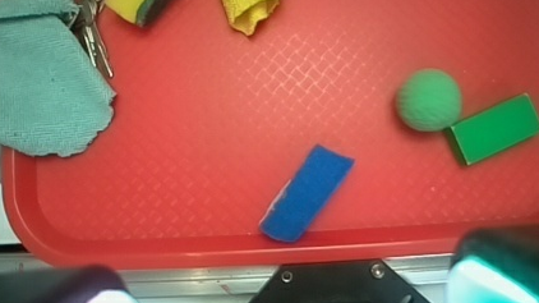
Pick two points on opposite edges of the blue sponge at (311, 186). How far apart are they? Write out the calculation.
Real size ≈ 7.1 cm
Endpoints: (274, 239), (336, 153)
Apparent size = √((336 − 274)² + (239 − 153)²) = 106 px
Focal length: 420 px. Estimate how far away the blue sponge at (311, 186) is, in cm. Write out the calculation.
Distance from the camera = focal length × real size ÷ apparent size = 420 × 7.1 ÷ 106 = 28.1 cm
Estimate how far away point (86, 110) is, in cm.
29.9
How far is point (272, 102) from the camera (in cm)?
30.8
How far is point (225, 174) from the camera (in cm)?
30.3
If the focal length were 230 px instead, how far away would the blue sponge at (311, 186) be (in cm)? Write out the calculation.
Distance from the camera = focal length × real size ÷ apparent size = 230 × 7.1 ÷ 106 = 15.4 cm
